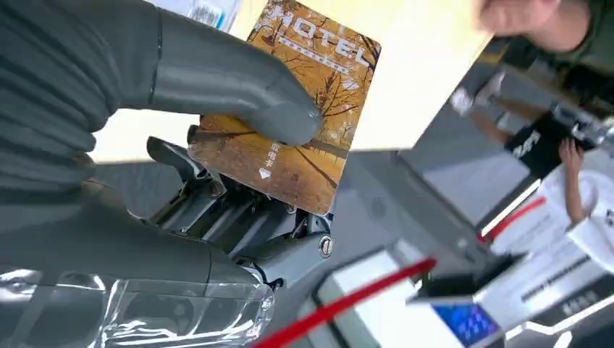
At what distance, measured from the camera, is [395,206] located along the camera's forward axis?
4.484 feet

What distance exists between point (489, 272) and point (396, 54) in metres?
1.067

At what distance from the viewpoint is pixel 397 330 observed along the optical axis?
2896 mm

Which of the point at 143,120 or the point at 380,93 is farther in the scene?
the point at 380,93

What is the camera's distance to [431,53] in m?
0.428

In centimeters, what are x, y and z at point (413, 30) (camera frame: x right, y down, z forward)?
(12.9, -17.7, 37.7)

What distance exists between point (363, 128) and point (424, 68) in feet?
0.391

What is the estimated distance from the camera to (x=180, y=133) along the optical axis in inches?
12.25

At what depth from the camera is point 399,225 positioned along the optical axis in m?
1.372

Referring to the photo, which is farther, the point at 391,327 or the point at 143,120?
the point at 391,327

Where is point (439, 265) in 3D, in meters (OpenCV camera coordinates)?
(0.532, 0.359, 1.258)

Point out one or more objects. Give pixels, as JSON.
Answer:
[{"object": "card", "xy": [339, 94]}]

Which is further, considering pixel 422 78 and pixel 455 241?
pixel 455 241

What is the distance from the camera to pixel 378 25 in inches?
13.49

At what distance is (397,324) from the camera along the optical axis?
2.931 m

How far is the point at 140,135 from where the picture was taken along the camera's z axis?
0.291 meters

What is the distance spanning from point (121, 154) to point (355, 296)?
99.1 cm

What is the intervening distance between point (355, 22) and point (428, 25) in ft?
0.393
